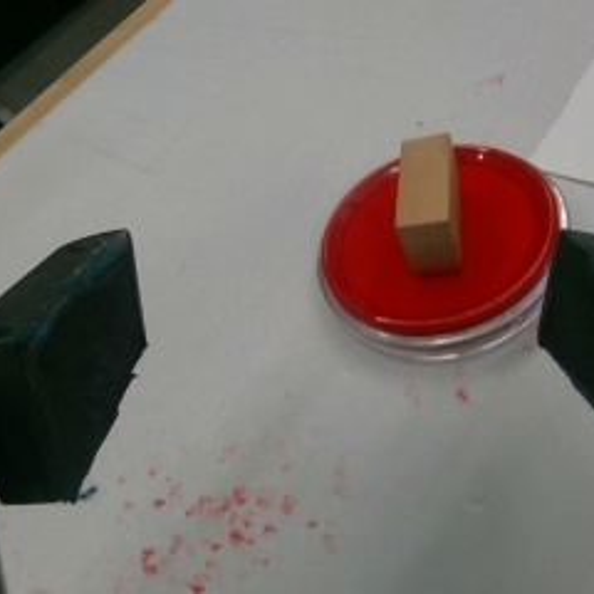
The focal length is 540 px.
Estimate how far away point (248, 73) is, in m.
0.307
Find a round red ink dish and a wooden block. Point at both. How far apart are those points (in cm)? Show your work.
Round red ink dish: at (444, 315), depth ≈ 15.4 cm
Wooden block: at (429, 184), depth ≈ 15.2 cm
Offset in the image plane ≈ 3.7 cm
Depth offset = 15.4 − 15.2 = 0.2 cm
Distance = √(offset in the image plane² + depth offset²) = √(3.7² + 0.2²) = 3.7 cm
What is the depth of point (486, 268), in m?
0.158
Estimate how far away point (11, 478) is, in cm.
7.3
